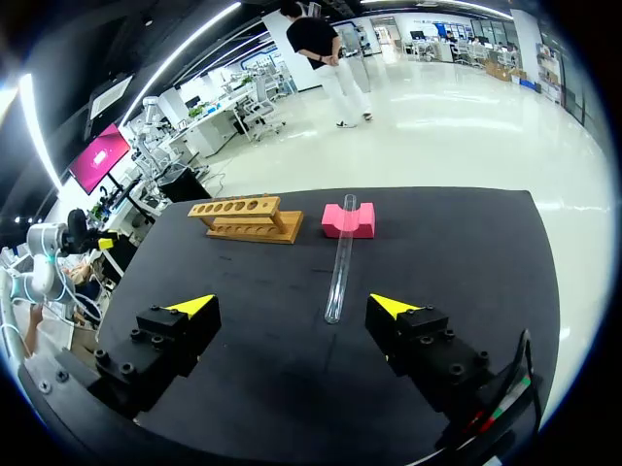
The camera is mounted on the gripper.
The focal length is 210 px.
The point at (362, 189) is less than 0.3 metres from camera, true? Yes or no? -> no
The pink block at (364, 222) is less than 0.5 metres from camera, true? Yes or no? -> yes
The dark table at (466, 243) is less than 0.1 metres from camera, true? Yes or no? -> no
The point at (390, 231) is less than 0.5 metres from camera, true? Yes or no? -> yes
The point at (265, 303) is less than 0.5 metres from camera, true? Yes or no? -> yes
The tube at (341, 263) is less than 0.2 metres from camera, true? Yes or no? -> no
